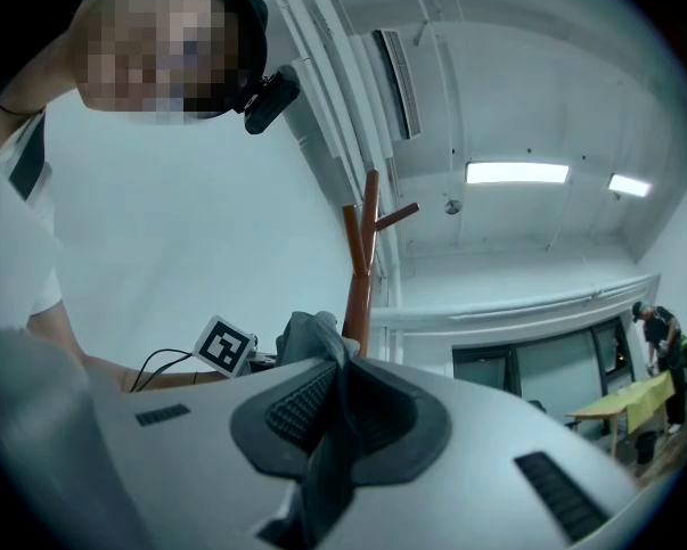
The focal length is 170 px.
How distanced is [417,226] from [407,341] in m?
1.495

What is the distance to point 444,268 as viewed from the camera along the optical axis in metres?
2.080

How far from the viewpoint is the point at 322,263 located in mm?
1312

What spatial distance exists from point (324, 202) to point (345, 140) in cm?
51.9

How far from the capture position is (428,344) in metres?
1.794

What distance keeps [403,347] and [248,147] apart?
2.240 m

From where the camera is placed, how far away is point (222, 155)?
535 mm

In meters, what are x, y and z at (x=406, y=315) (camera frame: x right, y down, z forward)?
(0.618, 0.405, 1.613)

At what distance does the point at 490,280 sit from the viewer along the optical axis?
1756mm

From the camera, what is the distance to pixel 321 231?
1329 millimetres

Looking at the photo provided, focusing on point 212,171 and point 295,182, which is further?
point 295,182

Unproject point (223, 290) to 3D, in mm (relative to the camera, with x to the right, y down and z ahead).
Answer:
(-439, 59, 555)

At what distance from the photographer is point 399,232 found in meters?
2.187

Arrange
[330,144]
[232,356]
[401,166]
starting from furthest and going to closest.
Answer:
[401,166] > [330,144] > [232,356]

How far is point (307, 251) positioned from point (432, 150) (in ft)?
5.330

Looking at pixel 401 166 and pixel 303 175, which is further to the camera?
pixel 401 166

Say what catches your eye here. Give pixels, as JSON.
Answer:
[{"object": "coat rack", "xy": [364, 259]}]

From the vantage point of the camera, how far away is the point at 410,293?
2.058 meters
